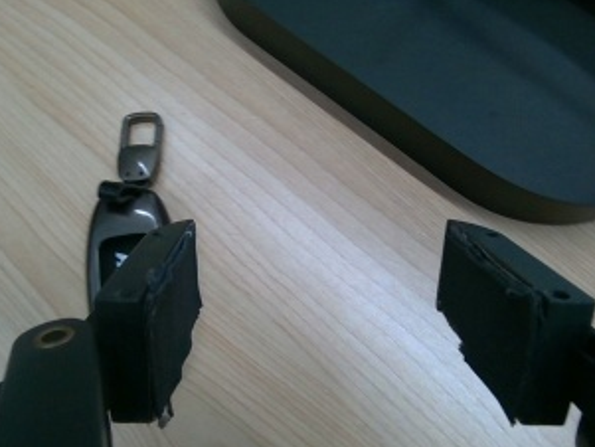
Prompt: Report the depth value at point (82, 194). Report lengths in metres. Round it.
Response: I'd say 0.22 m.

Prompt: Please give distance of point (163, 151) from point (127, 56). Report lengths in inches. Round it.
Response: It's about 3 in.

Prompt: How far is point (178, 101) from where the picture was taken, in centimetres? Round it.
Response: Its depth is about 24 cm.

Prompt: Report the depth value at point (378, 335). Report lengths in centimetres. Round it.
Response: I'd estimate 20 cm.

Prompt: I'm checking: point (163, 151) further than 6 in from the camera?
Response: Yes.

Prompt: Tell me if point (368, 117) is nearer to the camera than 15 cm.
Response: No.

